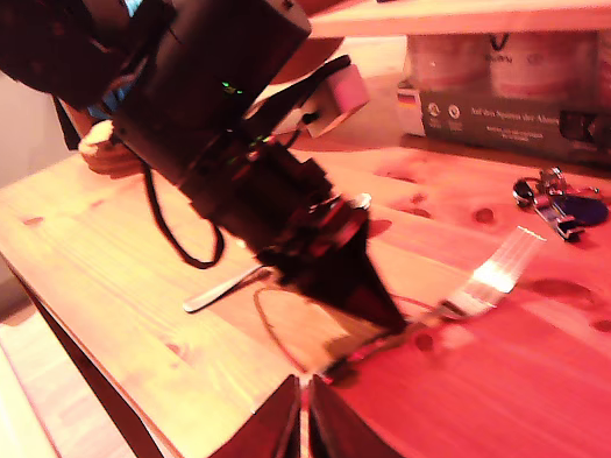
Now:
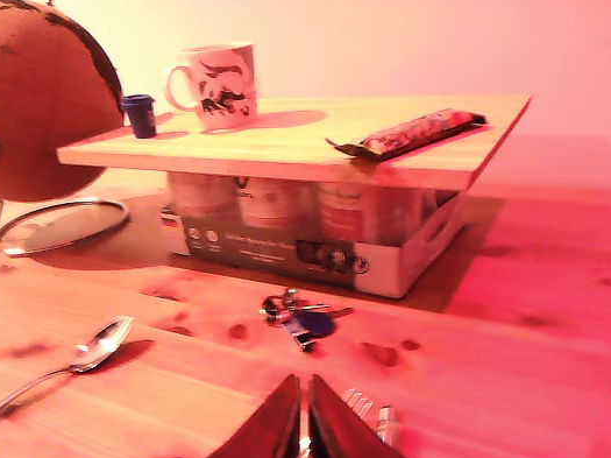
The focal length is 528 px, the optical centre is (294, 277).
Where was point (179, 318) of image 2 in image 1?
[417, 200]
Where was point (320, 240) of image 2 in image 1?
[595, 111]
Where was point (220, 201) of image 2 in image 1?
[468, 69]
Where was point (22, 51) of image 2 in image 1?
out of view
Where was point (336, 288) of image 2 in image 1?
[608, 171]
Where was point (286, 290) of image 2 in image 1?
[543, 173]
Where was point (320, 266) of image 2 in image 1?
[590, 143]
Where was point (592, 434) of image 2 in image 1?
out of view
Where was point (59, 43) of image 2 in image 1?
out of view
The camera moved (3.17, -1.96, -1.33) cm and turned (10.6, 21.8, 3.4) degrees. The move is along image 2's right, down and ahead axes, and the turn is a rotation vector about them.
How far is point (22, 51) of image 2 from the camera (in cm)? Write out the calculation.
Same point in image 1: out of view, so can't triangulate
Depth by eye ≈ 60.0 cm
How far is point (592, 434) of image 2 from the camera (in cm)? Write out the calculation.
Same point in image 1: out of view, so can't triangulate
Depth by eye ≈ 34.2 cm
